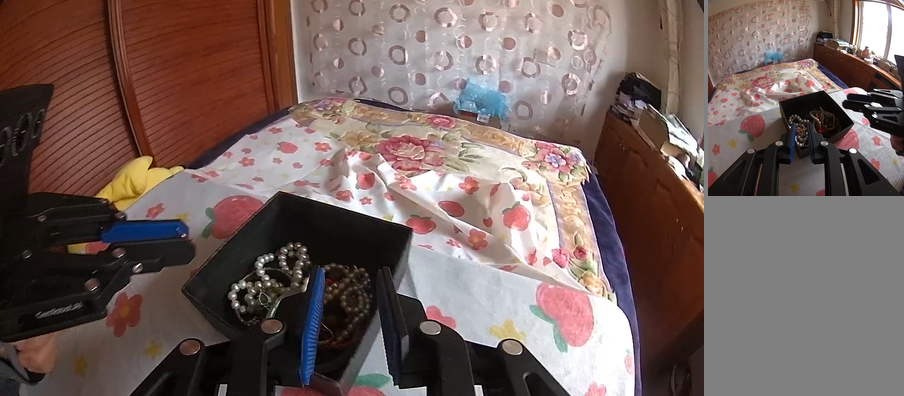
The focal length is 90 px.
[request] Is point (838,102) at less than 10 centimetres from the camera?
[reply] no
[request] What depth does the camera see the open square black jewelry box at (845,116) at? Answer in centimeters. Leave out the unit.
[reply] 19.3
[request] Looking at this photo, what's the depth of point (838,134)? Answer in centimeters. Leave out the unit.
[reply] 15.3
[request] Report the depth value at point (813,48). Answer in centimeters. Leave out the unit.
[reply] 199.8
[request] Point (766,63) closer than point (800,81)?
[reply] no
[request] If I'm looking through this camera, how far away is point (832,58)? Answer in centimeters. Leave out the unit.
[reply] 160.9
[request] Work out how far point (800,81) is from the open square black jewelry box at (845,116). Answer in centimeters. Leave out the unit.
[reply] 64.4
